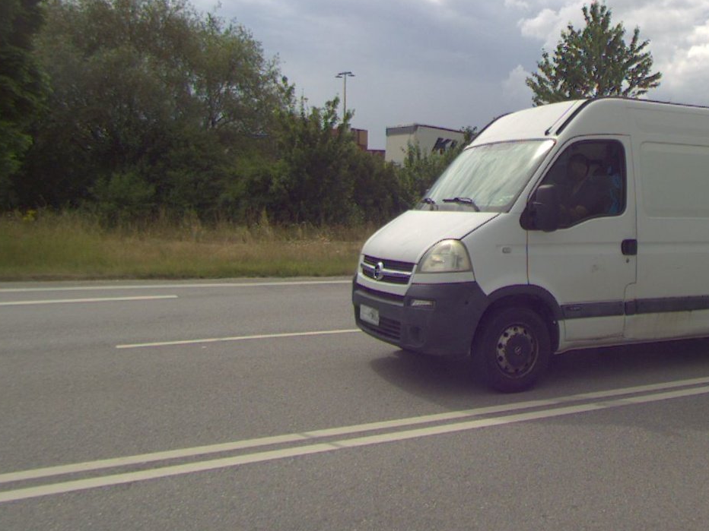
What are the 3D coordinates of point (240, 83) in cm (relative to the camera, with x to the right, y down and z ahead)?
(-501, -779, 3374)

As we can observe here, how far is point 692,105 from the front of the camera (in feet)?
21.5

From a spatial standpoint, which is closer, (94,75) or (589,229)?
(589,229)

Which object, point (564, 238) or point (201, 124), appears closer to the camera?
point (564, 238)

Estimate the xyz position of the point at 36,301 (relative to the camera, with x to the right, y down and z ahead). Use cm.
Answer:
(-394, 41, 1016)

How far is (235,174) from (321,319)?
19818 mm

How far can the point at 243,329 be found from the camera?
825 centimetres

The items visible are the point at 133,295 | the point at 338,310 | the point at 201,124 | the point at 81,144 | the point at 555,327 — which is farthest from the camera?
the point at 81,144

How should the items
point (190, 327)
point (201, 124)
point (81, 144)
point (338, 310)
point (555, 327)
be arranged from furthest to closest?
point (81, 144) > point (201, 124) > point (338, 310) > point (190, 327) > point (555, 327)

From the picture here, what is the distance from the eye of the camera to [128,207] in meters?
26.0

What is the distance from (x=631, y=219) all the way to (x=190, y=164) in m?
23.7

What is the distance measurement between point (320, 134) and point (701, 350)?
21.6m

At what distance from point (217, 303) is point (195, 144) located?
19622 millimetres

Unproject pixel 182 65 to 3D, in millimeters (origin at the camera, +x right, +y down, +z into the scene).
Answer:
(-7109, -8091, 32165)

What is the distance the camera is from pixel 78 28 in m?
30.8

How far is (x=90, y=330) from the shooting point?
26.9 feet

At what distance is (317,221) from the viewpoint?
26.6 metres

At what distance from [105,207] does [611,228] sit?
887 inches

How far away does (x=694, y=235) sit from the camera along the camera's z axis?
661 centimetres

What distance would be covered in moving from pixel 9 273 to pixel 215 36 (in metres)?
21.1

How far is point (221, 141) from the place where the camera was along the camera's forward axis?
30046mm

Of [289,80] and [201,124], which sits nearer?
[289,80]

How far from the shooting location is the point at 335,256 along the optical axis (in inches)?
638
